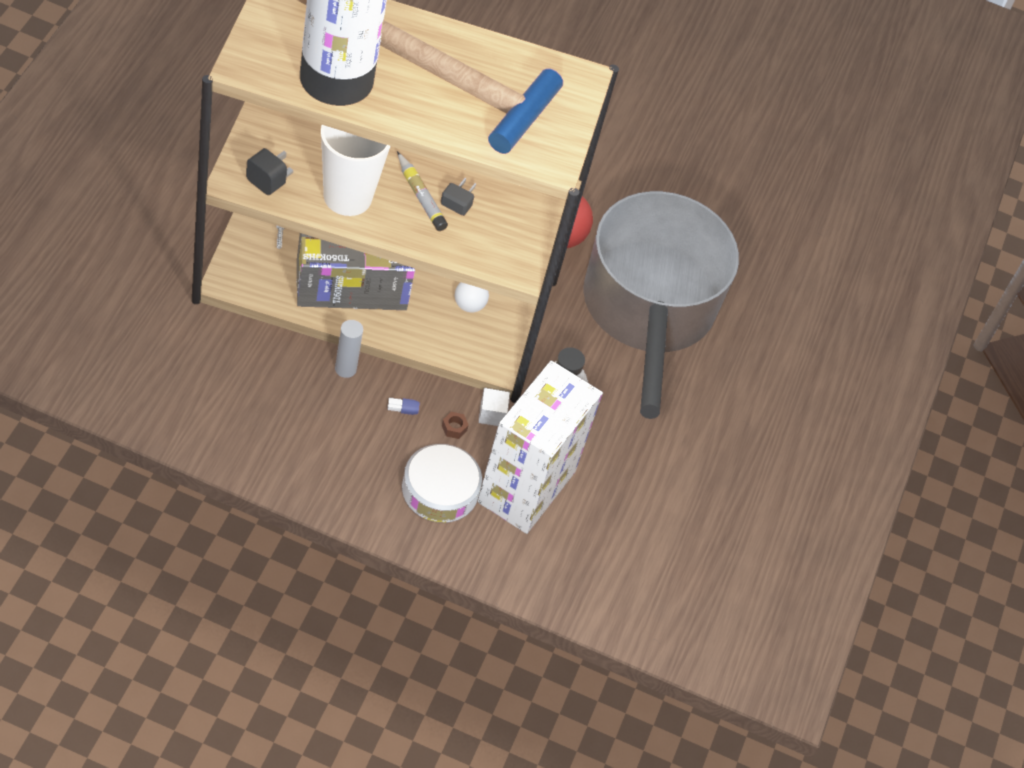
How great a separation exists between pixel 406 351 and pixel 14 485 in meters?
0.98

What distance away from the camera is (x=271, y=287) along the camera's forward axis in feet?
7.72

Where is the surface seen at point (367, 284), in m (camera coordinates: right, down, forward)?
(-0.164, -0.113, 2.316)

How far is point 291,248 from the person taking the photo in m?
2.39

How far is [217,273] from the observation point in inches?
92.56

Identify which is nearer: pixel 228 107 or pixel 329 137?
pixel 329 137

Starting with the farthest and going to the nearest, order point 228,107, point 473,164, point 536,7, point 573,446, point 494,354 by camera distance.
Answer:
point 536,7
point 228,107
point 494,354
point 573,446
point 473,164

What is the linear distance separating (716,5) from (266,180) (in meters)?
0.84

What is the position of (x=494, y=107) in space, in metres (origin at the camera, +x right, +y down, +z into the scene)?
(-0.018, -0.283, 2.079)

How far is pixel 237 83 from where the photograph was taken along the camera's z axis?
6.702 ft

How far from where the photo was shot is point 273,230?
2.40 metres

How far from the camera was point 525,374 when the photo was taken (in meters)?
2.29

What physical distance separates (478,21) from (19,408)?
82.6cm

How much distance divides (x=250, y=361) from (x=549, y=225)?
376mm

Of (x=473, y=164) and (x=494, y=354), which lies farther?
(x=494, y=354)

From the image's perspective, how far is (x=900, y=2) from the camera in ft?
9.24

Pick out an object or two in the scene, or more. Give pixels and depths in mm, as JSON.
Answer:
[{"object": "box", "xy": [538, 446], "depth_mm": 2110}, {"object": "ball", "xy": [470, 297], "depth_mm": 2347}]

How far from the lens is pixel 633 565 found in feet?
7.33
